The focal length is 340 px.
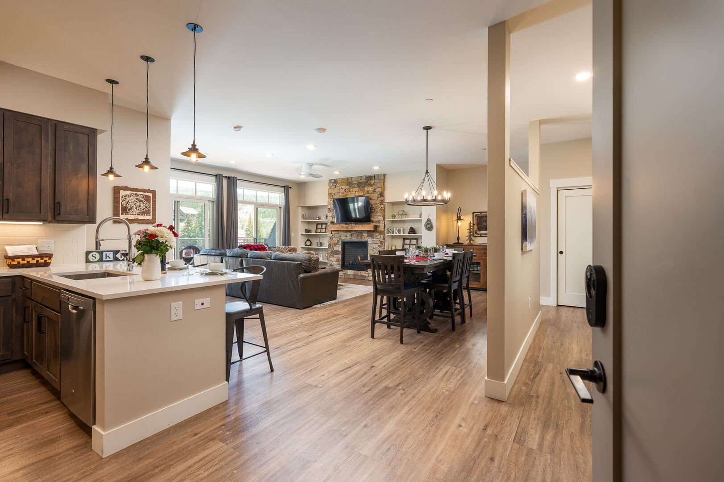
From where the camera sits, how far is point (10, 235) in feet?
11.4

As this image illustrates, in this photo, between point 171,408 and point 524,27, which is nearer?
point 171,408

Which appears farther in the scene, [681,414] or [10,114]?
[10,114]

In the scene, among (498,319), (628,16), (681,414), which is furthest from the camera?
(498,319)

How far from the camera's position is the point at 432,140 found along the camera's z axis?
6055 mm

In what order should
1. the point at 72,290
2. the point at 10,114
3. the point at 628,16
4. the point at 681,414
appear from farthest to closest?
the point at 10,114
the point at 72,290
the point at 628,16
the point at 681,414

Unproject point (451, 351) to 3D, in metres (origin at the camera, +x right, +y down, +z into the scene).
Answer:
(0.95, 1.17, 3.63)

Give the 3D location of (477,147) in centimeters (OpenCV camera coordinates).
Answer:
(218, -178, 646)

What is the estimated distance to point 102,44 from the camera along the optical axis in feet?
9.73

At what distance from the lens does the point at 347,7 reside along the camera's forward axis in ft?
8.21

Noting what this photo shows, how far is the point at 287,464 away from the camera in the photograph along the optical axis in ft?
6.05

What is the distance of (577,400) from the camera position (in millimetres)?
2578

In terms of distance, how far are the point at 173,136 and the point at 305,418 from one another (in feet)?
17.6

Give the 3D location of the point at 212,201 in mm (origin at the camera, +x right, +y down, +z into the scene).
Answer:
(-3718, -993, 8477)

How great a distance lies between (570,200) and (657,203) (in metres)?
6.06

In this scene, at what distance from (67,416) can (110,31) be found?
2948mm

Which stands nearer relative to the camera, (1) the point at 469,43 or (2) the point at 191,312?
(2) the point at 191,312

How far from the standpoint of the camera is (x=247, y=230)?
9383 mm

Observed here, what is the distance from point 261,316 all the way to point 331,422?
1106mm

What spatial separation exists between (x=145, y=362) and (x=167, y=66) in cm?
283

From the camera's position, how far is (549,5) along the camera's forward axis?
2467 millimetres

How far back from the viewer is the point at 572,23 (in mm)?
2695

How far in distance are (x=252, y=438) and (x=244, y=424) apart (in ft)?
0.58
